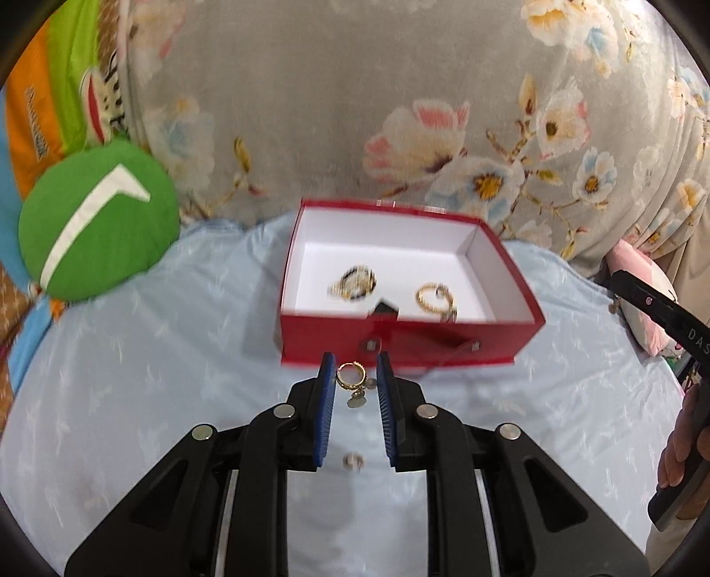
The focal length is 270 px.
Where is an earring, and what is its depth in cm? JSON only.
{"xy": [435, 300], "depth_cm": 41.1}
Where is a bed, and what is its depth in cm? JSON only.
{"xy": [155, 377], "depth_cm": 24.7}
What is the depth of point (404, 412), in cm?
8.1
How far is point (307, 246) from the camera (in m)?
0.470
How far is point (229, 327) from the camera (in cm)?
33.1
